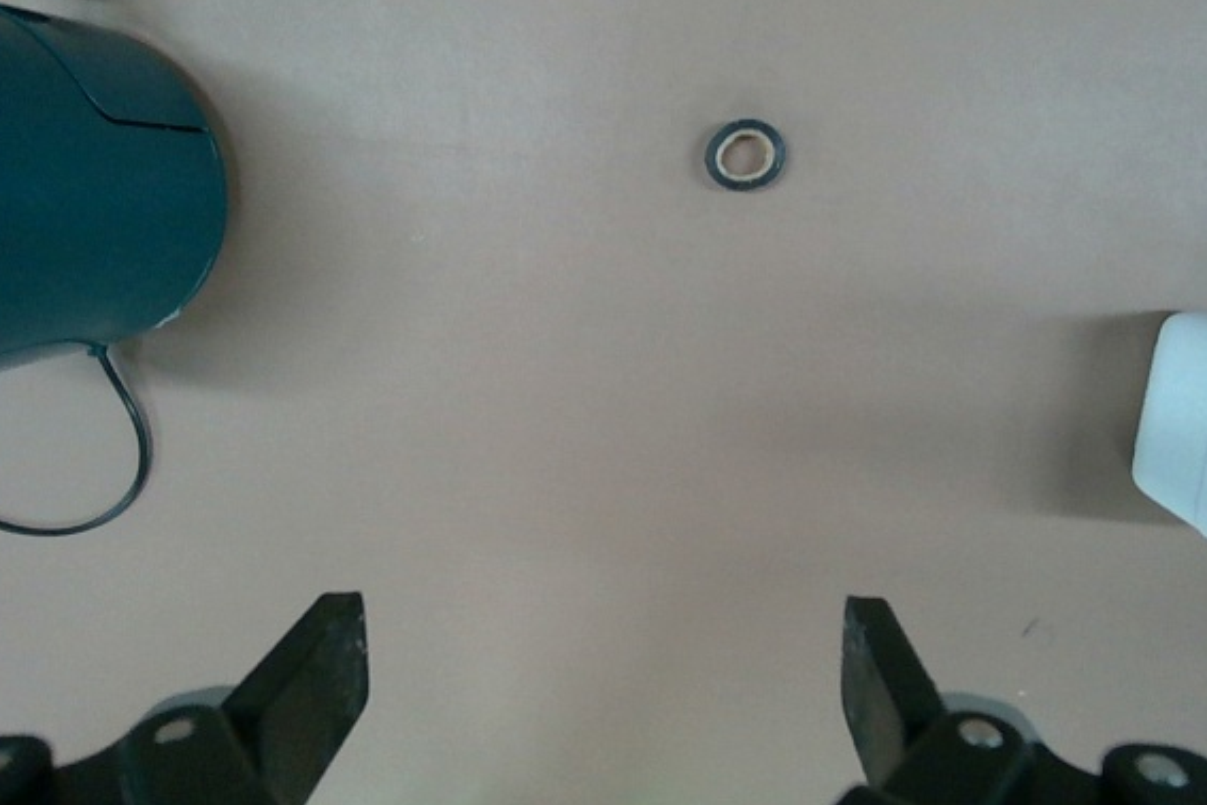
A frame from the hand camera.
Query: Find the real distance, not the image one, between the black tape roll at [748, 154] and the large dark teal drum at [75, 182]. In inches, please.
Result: 16.4 inches
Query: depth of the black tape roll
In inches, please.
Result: 23.4 inches
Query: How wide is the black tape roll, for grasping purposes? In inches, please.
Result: 2.3 inches
